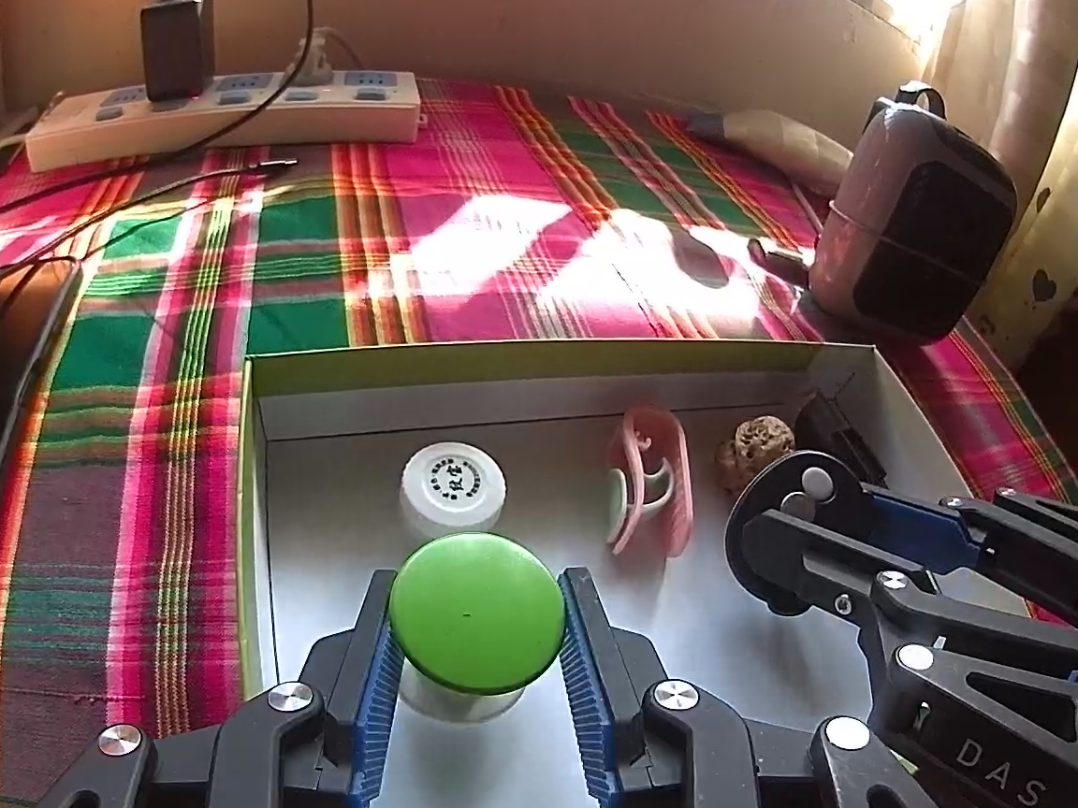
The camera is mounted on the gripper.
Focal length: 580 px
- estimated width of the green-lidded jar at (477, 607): 0.031 m
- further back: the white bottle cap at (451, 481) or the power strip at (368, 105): the power strip
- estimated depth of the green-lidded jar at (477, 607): 0.103 m
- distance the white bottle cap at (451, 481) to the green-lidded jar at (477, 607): 0.049 m
